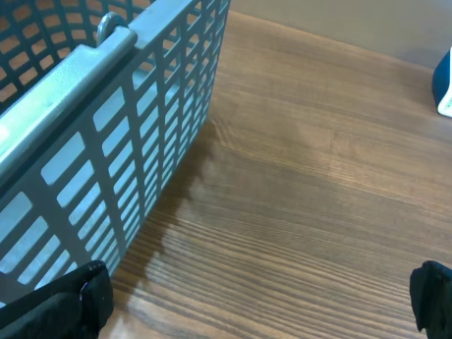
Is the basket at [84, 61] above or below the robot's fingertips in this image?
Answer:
Above.
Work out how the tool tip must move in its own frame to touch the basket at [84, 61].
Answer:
Left by 3.1 inches, then up by 2.0 inches, then forward by 2.9 inches.
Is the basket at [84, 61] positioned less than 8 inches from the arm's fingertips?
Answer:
Yes.
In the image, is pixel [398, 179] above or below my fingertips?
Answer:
Above.
